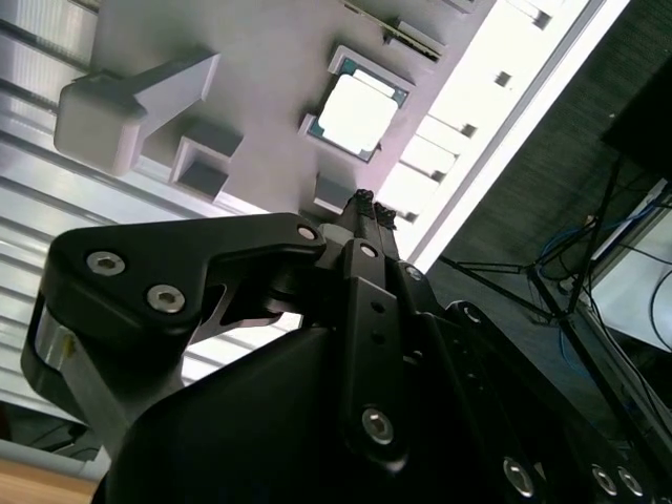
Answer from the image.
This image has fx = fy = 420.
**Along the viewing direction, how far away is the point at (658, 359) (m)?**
Around 1.531 m.

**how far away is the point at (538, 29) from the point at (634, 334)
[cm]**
Around 143.1 cm.

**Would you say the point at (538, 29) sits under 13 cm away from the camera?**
No.

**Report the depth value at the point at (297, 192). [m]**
Around 0.325 m.

